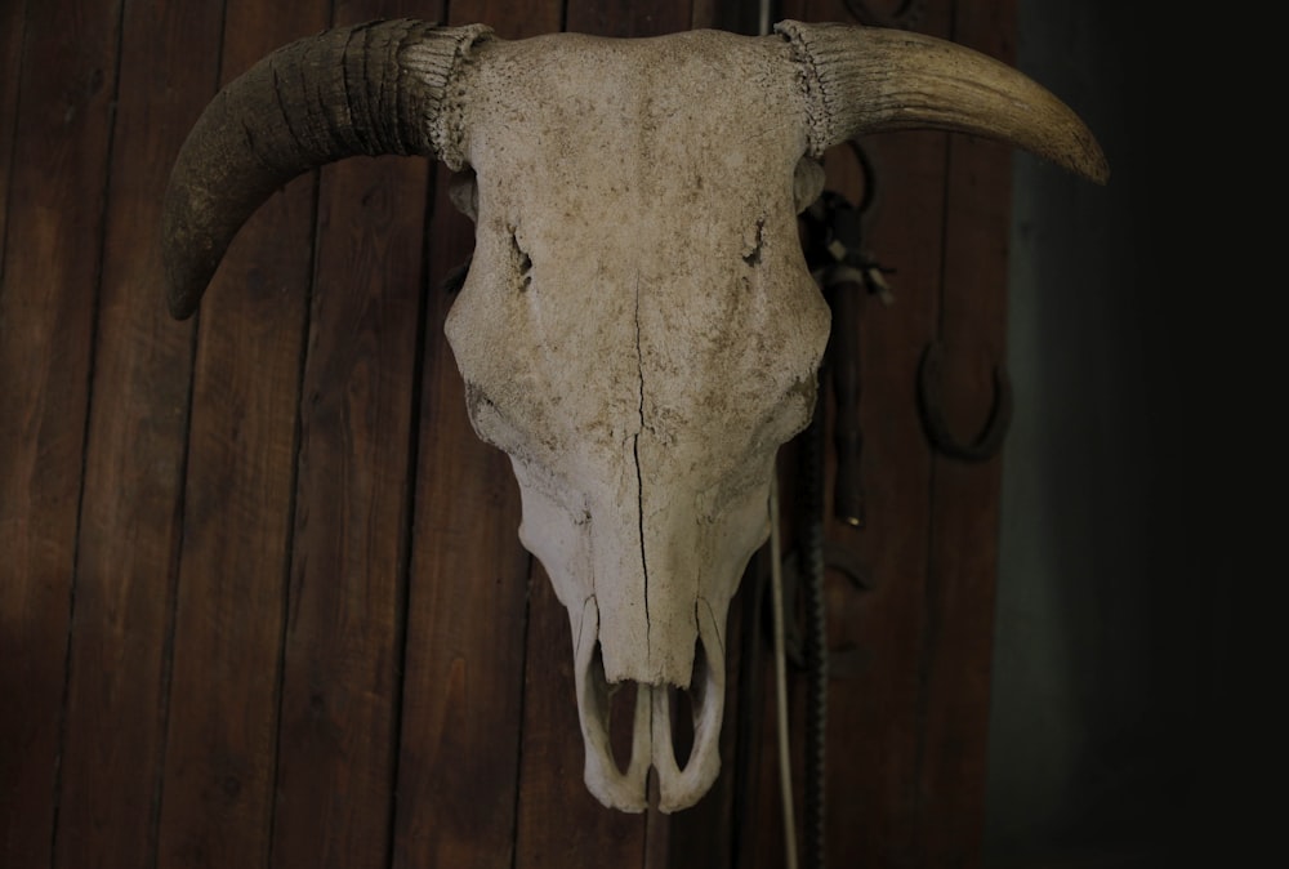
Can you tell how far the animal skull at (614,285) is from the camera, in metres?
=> 0.856 metres
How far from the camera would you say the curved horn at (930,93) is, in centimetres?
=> 91.1 centimetres
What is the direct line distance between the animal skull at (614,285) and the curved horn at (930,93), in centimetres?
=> 24.4 centimetres
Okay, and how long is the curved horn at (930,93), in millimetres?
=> 221 millimetres
